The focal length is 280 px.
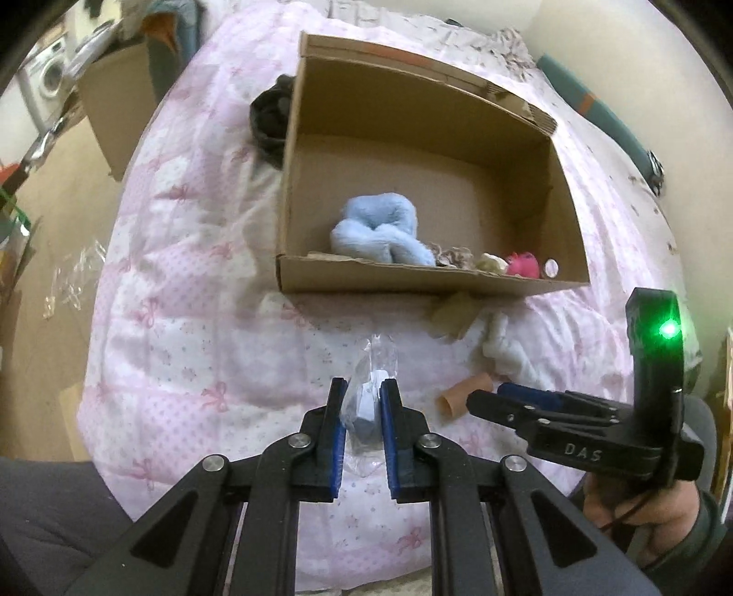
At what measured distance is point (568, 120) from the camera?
2.219ft

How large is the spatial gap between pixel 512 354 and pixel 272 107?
35.2 centimetres

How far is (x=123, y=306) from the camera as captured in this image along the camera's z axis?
0.182 meters

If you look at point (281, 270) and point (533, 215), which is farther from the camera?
point (533, 215)

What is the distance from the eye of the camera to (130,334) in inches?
6.73

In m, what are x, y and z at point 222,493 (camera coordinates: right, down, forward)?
(-0.038, 0.048, 0.057)

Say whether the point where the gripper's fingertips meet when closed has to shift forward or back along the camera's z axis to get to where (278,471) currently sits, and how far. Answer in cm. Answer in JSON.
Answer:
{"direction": "back", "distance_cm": 6.5}

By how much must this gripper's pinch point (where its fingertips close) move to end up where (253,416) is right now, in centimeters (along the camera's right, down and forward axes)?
(-7.8, 3.9, 5.1)

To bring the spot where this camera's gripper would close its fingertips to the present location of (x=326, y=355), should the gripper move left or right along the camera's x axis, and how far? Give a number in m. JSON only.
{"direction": "left", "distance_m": 0.027}

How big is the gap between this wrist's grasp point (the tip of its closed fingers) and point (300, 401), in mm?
84

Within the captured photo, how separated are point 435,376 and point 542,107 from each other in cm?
95.5

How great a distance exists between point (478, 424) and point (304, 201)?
0.833 ft

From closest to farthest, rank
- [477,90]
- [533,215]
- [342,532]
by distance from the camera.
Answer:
1. [342,532]
2. [533,215]
3. [477,90]

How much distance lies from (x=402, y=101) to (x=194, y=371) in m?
0.294

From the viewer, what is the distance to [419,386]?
0.217m

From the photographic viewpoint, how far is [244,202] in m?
0.245

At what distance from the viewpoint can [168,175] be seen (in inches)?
8.69

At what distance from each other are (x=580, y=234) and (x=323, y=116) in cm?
28.4

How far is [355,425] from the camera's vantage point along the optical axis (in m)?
0.099

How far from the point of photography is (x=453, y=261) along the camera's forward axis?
26.5cm

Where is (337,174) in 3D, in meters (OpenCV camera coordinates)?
(-0.025, -0.136, 0.257)

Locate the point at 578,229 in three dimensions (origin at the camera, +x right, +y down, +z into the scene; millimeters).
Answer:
(221, -85, 219)

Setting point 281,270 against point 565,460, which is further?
point 281,270

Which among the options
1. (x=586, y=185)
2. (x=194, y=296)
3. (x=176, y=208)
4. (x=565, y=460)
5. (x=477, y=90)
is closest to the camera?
(x=565, y=460)

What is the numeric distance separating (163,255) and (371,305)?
18.7 cm

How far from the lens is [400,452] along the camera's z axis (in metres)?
0.075

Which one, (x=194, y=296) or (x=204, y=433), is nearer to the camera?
(x=204, y=433)
